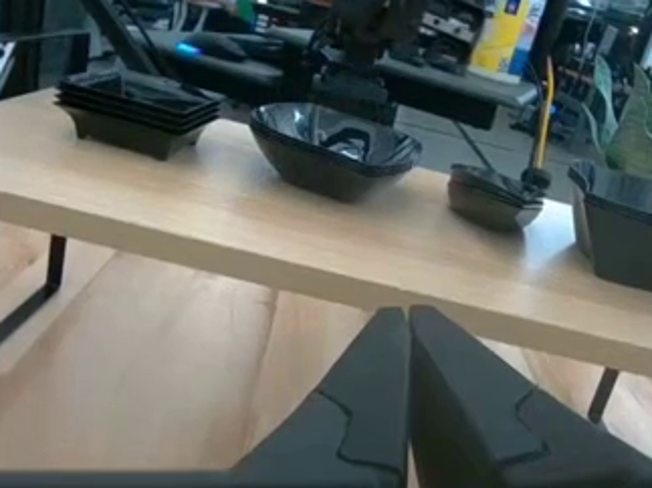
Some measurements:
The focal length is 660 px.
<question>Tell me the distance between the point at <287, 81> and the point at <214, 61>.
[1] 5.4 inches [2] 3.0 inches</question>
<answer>[1] 5.4 inches</answer>
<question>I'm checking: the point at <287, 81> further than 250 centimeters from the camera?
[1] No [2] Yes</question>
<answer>[1] No</answer>
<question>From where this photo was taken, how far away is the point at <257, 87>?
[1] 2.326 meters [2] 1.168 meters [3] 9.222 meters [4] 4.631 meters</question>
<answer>[2] 1.168 meters</answer>
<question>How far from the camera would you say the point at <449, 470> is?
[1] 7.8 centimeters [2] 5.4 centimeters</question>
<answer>[1] 7.8 centimeters</answer>
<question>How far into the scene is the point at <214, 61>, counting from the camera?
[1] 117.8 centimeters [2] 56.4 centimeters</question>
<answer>[1] 117.8 centimeters</answer>
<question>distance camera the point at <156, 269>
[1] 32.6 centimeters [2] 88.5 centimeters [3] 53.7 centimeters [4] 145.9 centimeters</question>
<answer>[3] 53.7 centimeters</answer>
